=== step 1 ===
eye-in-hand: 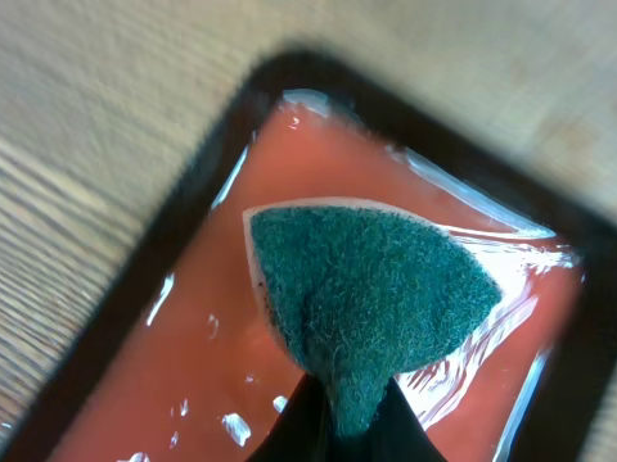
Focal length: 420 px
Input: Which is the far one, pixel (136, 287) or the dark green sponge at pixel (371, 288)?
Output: pixel (136, 287)
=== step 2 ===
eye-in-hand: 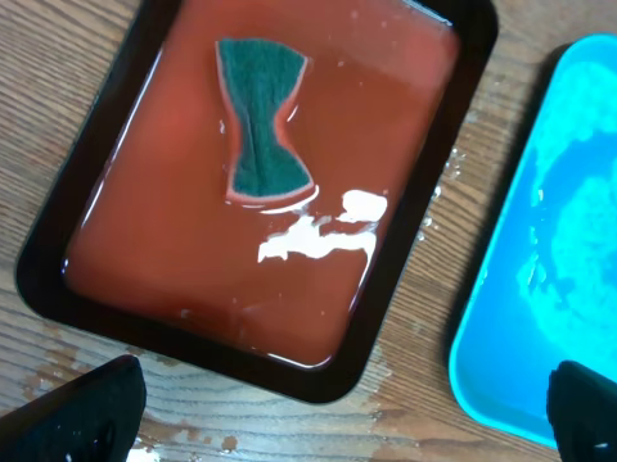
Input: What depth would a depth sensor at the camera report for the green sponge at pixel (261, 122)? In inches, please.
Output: 9.4
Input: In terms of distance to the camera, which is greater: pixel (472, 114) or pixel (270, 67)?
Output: pixel (472, 114)
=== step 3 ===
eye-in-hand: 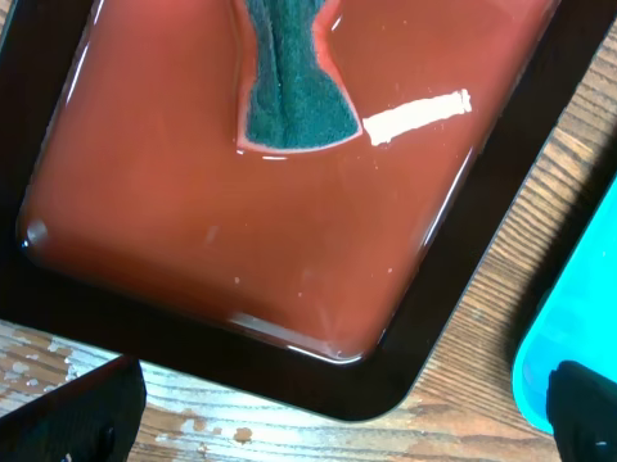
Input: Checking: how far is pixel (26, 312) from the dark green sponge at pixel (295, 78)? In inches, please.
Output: 5.2
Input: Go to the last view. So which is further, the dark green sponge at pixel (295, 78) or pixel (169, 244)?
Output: pixel (169, 244)
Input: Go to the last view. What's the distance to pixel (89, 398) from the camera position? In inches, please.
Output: 3.1
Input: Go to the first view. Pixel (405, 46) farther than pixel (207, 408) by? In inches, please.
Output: 1.3
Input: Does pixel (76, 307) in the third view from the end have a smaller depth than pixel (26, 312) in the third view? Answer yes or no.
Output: No.
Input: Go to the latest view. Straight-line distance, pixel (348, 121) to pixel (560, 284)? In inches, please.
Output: 5.7
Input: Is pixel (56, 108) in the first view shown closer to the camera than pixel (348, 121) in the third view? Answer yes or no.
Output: No.
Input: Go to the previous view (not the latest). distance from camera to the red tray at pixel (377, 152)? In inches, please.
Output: 10.9
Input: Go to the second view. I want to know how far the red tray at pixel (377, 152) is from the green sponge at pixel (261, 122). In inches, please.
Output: 3.3
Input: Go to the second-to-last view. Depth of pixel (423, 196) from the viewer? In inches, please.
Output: 10.0
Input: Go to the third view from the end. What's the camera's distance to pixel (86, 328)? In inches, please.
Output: 7.5
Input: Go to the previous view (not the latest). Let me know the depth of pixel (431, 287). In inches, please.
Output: 11.4
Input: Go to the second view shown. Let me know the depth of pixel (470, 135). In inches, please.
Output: 11.5
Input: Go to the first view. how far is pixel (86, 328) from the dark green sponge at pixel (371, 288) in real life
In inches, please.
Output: 6.5
